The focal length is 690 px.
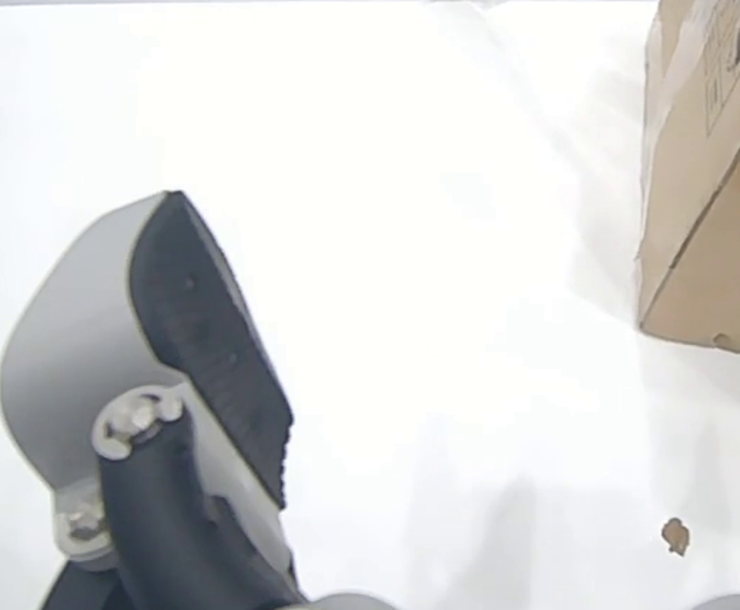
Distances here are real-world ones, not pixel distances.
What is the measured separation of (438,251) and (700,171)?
0.473ft

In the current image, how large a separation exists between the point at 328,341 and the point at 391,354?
0.028m

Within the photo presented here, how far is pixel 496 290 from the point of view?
0.326 m

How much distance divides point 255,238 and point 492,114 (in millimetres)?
151

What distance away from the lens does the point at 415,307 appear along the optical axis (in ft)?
1.060

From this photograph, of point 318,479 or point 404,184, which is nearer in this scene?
point 318,479

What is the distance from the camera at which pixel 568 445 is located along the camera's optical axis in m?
0.287

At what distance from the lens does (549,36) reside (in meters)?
0.422

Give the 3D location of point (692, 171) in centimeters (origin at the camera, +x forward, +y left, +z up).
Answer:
(23.5, -11.9, 4.9)

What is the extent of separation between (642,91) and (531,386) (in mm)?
216

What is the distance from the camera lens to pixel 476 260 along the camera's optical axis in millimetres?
336

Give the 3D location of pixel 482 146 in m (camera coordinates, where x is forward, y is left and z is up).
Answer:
(0.373, -0.061, 0.088)

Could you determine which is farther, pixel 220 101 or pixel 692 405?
pixel 220 101

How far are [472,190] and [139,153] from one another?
17.1 centimetres

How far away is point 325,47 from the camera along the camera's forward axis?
0.415m

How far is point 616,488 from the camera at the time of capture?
0.908 ft

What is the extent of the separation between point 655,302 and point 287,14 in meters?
0.294

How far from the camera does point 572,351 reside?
1.012ft

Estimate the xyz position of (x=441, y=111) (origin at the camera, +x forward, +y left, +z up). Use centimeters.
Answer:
(38.8, -3.9, 11.1)

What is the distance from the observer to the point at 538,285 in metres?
0.327

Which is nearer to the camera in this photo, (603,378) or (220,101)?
(603,378)
